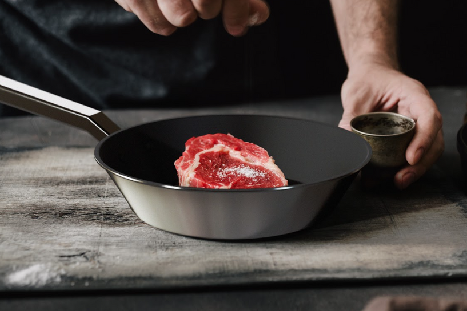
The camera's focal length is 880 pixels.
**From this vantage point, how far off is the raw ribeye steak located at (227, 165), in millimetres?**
Estimated at 917 millimetres.

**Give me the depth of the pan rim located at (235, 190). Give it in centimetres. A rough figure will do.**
Roughly 79 centimetres.

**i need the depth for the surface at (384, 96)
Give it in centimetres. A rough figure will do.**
I'd estimate 105 centimetres.

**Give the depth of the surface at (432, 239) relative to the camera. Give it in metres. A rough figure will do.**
Somewhere near 0.85 metres.

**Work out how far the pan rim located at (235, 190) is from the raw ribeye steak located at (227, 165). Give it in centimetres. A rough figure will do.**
The distance is about 13 centimetres.

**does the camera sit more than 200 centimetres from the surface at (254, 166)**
No.

